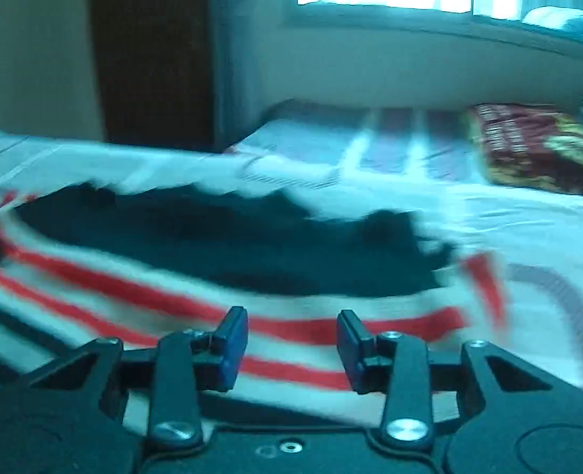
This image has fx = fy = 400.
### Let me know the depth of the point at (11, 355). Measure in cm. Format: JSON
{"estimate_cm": 19.9}

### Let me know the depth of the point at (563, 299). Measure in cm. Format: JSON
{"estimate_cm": 23.5}

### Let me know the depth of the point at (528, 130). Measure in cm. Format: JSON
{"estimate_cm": 111.0}

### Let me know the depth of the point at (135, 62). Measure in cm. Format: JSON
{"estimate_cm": 185.7}

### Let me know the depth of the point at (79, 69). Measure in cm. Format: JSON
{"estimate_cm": 187.4}

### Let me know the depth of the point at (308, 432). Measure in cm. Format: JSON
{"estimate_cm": 6.0}

